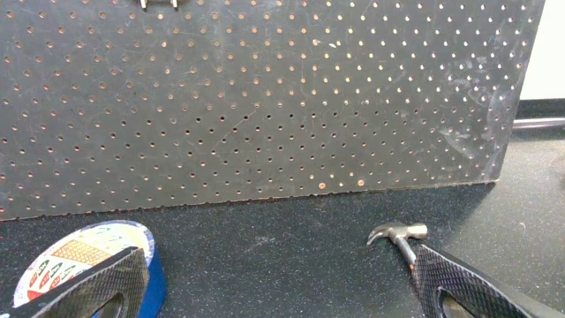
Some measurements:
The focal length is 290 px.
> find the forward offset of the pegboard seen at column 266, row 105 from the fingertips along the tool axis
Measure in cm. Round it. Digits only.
23
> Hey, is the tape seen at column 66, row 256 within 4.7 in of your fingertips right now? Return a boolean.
false
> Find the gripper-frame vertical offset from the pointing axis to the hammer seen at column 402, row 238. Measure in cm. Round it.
down 13
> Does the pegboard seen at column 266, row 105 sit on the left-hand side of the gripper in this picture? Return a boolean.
true
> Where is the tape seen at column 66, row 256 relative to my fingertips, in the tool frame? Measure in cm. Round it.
left 17, down 10, forward 9
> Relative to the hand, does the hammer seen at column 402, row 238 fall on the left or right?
right
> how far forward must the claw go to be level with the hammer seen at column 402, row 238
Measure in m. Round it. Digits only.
0.15
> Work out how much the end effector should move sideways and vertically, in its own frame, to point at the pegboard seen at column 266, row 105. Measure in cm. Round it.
left 2, down 2
